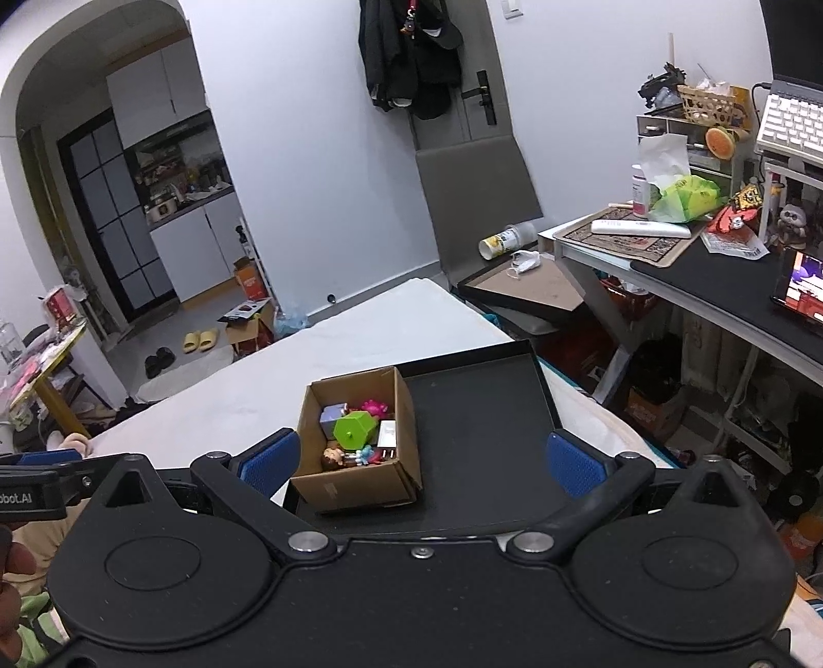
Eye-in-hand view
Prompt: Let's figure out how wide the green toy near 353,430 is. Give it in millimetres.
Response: 51 millimetres

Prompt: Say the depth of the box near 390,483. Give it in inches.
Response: 16.8 inches

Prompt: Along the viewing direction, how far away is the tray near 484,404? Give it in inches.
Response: 22.8 inches

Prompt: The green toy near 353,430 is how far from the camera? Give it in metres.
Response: 0.523 metres

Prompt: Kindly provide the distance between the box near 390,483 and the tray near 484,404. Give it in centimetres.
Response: 21.5 centimetres

